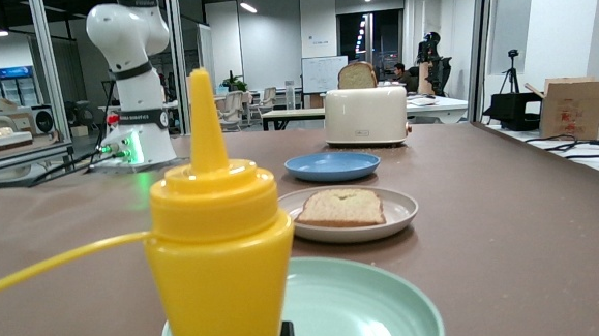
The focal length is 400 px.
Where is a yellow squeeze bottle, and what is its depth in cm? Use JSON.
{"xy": [218, 251], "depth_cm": 9.7}
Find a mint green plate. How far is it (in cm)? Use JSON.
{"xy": [363, 322], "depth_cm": 31.6}
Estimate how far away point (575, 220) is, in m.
0.505
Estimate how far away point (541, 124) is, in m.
1.155
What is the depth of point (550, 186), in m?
0.657
